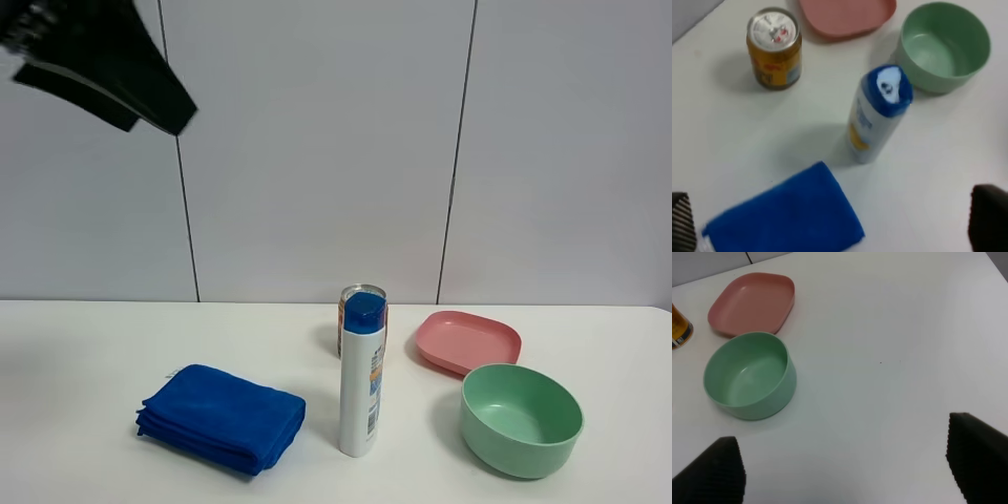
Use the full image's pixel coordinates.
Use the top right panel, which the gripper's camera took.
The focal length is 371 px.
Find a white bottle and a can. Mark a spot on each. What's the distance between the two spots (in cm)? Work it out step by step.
White bottle: pixel (878, 116), depth ≈ 33.0 cm
Can: pixel (773, 49), depth ≈ 40.6 cm
Difference in the image plane ≈ 12.5 cm
Depth difference = 40.6 − 33.0 = 7.6 cm
Distance = √(difference in the image plane² + depth difference²) = √(12.5² + 7.6²) = 14.6 cm
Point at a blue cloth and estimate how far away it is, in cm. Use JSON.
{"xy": [788, 217], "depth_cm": 38.5}
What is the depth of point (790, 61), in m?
0.434
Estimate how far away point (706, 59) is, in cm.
51.0
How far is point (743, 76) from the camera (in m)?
0.502
